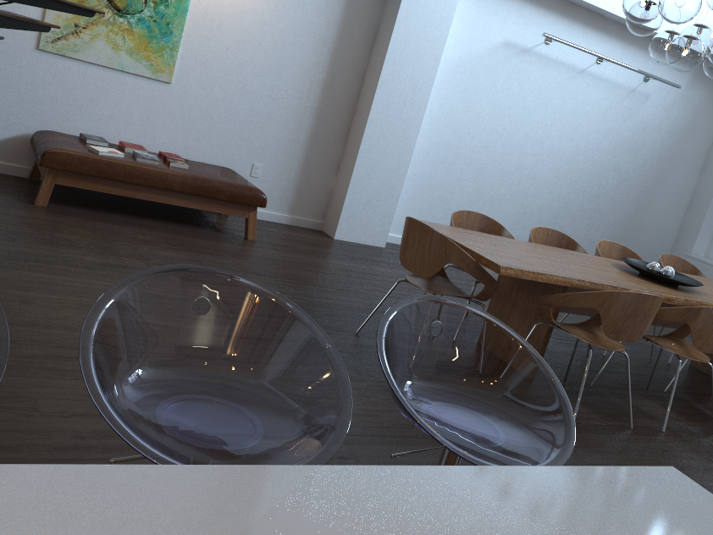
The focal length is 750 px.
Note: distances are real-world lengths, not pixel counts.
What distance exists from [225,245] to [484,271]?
2403 mm

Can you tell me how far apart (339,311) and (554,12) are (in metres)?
4.80

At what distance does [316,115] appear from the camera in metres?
7.26

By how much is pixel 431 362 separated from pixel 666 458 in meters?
2.86

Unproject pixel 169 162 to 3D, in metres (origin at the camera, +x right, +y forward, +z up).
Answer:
(-1.53, 6.13, 0.86)

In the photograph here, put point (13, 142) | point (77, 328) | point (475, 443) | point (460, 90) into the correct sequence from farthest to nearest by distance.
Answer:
point (460, 90) > point (13, 142) > point (77, 328) > point (475, 443)

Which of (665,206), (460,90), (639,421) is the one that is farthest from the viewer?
(665,206)

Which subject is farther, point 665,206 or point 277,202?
point 665,206

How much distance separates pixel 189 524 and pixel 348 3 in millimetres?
6658

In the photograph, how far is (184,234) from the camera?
597 centimetres

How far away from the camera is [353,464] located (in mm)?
3115

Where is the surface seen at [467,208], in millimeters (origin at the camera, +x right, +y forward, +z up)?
(1251, 8421, 662)

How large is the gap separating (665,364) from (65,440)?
5.12 m

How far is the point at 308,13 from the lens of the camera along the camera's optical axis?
6.88 m

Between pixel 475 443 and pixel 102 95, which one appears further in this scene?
pixel 102 95

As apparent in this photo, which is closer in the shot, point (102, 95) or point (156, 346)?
point (156, 346)

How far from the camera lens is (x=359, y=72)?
24.0ft

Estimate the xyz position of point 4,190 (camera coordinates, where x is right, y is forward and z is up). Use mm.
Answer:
(-2672, 5693, 583)

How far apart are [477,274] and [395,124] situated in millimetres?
3301

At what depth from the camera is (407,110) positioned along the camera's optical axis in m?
7.33

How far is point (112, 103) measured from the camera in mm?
6401

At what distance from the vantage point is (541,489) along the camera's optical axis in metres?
1.38

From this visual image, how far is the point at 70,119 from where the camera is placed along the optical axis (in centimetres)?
630
